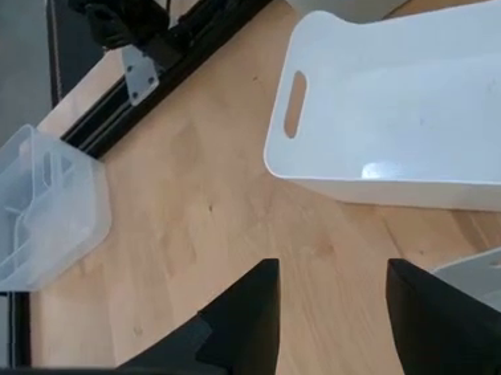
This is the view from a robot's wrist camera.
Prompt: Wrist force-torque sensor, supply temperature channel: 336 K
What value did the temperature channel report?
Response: 336 K

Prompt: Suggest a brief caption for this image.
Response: Gripper above bins on a table

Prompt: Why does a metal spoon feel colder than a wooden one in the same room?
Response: Metal conducts heat away from your hand faster than wood does.

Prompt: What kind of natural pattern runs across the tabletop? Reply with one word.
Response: Woodgrain

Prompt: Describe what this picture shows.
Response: A black two-fingered gripper is seen above a light wooden surface with a white bin, a clear plastic container and a black metal rail around it.

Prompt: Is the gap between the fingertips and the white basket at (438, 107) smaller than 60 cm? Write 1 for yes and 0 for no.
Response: 1

